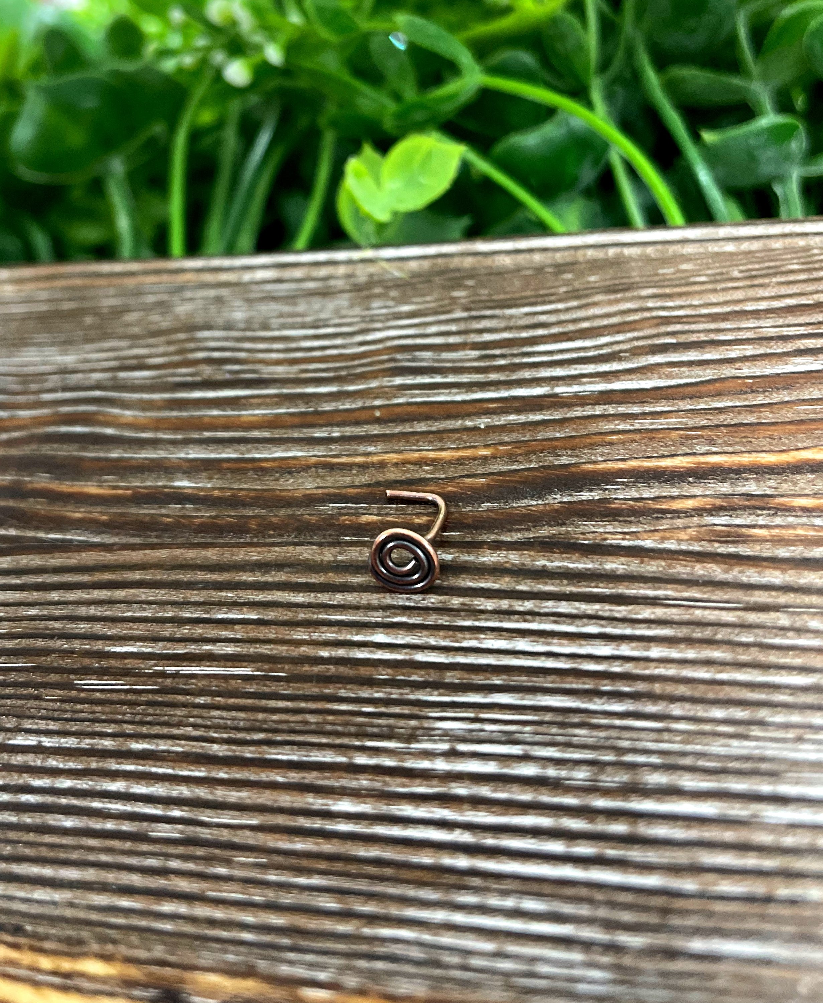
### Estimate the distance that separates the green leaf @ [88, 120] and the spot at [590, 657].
Straight-line distance, the green leaf @ [88, 120] to the spot at [590, 657]: 101 mm.

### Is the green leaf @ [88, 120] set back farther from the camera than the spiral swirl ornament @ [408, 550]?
Yes

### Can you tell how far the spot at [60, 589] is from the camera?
The z-distance from the camera to the spot at [60, 589] is 103 mm.

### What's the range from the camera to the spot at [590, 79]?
The depth at the spot at [590, 79] is 118 mm.

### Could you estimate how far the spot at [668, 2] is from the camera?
The spot at [668, 2] lies at roughly 113 mm from the camera.

